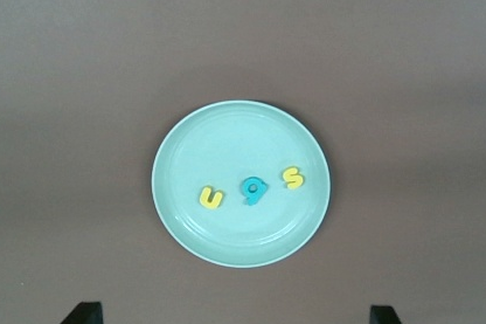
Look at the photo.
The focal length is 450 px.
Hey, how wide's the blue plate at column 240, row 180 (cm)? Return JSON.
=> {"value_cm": 20.0}
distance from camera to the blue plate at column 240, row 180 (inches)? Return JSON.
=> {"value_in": 20.7}
